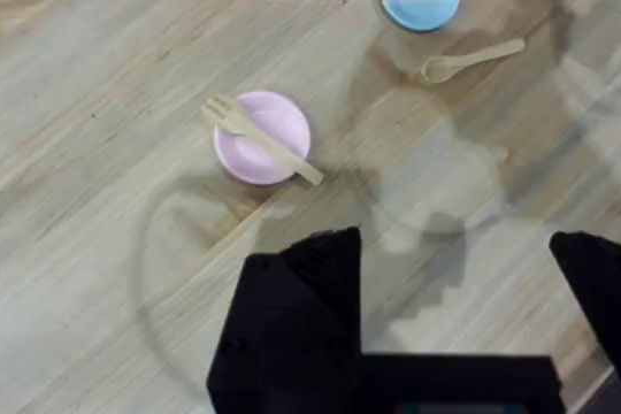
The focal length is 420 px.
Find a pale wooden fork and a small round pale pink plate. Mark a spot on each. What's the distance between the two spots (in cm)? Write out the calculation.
Pale wooden fork: at (223, 110), depth ≈ 34.3 cm
Small round pale pink plate: at (277, 116), depth ≈ 36.0 cm
Offset across the image ≈ 4.1 cm
Depth offset = 36.0 - 34.3 = 1.7 cm
Total distance = √(offset across the image² + depth offset²) = √(4.1² + 1.7²) = 4.4 cm
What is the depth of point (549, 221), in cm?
41.8
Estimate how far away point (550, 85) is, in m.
0.421
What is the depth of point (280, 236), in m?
0.364
